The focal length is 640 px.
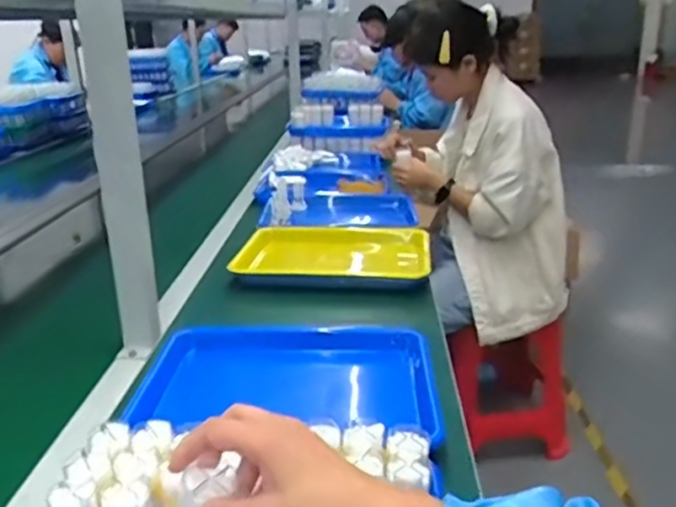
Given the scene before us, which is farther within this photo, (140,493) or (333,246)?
(333,246)

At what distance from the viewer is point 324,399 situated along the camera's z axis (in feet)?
2.94

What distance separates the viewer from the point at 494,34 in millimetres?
1674

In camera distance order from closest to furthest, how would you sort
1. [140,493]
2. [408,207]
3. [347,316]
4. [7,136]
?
[140,493]
[347,316]
[408,207]
[7,136]

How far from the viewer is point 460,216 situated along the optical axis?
5.676 ft

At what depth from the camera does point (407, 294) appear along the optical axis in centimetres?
107.1

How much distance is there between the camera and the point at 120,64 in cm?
79.6

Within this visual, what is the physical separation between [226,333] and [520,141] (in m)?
1.01

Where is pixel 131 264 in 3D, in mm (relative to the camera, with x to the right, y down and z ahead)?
(-277, 15, 860)

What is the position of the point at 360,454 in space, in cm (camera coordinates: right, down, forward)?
(1.9, 17.5, 55.9)

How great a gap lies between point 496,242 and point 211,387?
105.3cm

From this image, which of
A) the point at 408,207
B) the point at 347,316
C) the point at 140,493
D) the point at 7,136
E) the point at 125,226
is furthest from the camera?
the point at 7,136

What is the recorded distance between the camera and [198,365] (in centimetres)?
87.9

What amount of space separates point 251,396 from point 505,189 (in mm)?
987

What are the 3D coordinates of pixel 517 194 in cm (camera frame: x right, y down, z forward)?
(45.8, -15.1, 163.7)

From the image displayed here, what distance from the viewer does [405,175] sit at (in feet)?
5.52

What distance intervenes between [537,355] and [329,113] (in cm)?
110.1

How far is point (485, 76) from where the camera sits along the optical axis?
1.71 m

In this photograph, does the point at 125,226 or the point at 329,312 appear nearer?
the point at 125,226

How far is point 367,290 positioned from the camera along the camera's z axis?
106.9 cm

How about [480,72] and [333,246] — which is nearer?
[333,246]

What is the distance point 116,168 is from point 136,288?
0.16 m

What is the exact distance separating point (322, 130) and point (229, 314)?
51.05 inches
